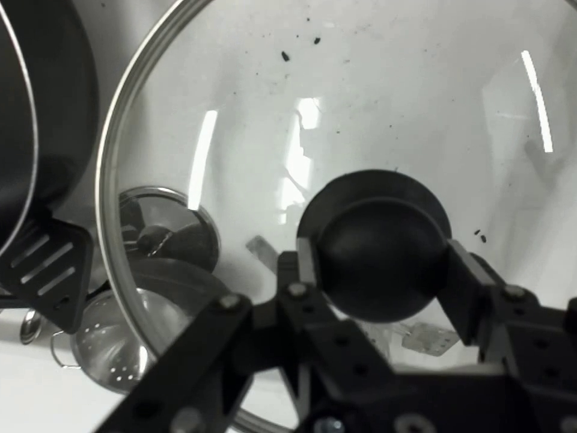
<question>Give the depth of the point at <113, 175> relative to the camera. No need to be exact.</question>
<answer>8 in</answer>
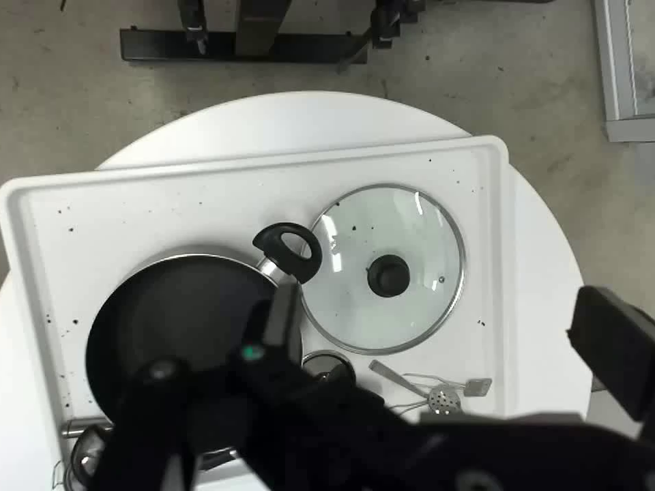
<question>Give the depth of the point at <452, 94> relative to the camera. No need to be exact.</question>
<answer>58 in</answer>
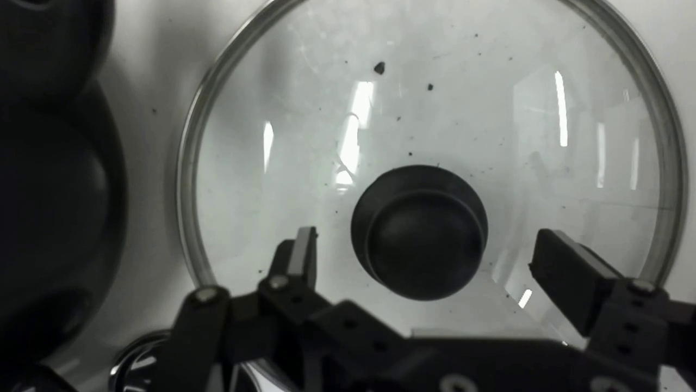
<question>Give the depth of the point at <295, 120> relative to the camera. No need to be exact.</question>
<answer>8 in</answer>
